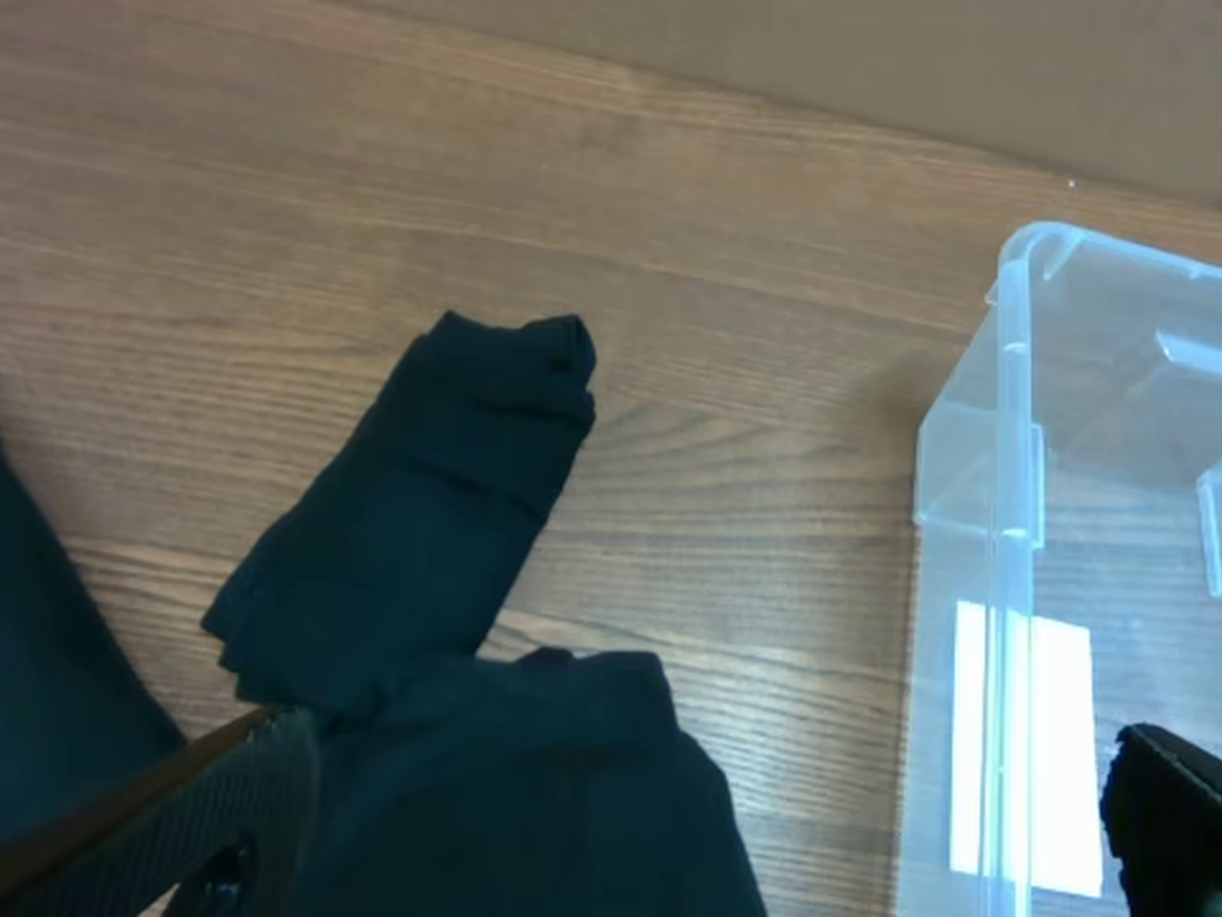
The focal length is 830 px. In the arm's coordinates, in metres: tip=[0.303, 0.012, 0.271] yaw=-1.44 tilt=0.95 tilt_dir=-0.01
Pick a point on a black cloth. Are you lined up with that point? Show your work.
Black cloth: at (29, 724)
Where the gripper would land, going straight down: (582, 843)
Offset right in the image ≈ -0.193 m
Offset up in the image ≈ 0.033 m
Image right, in the arm's axes = (cos(yaw), sin(yaw)) = (cos(-1.44), sin(-1.44)) = (0.130, -0.991)
Image up, in the arm's axes = (-sin(yaw), cos(yaw)) = (0.991, 0.130)
Move = offset right × image right + offset up × image up = -0.193 × (0.130, -0.991) + 0.033 × (0.991, 0.130) = (0.008, 0.196) m
Target = tip + move = (0.303, 0.012) + (0.008, 0.196) = (0.311, 0.208) m
Length of the move = √(0.008² + 0.196²) = 0.196 m
Lined up (within 0.02 m)? 0.196 ≥ 0.02, so no
